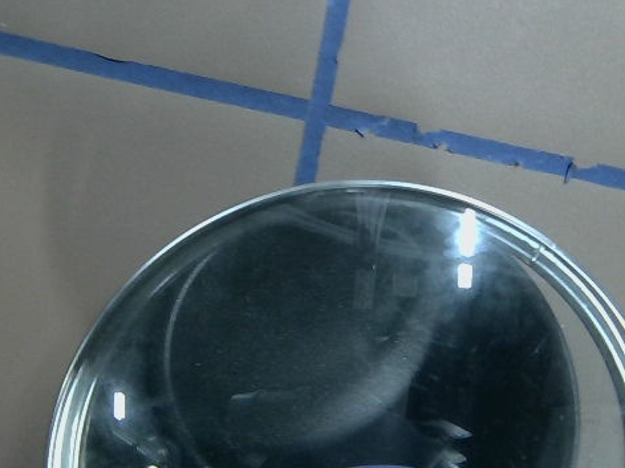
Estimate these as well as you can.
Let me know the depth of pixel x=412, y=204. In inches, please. Approximately 8 inches
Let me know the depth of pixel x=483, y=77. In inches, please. Approximately 12 inches
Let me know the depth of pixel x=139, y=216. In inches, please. Approximately 11 inches
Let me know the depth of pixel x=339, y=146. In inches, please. Approximately 12 inches
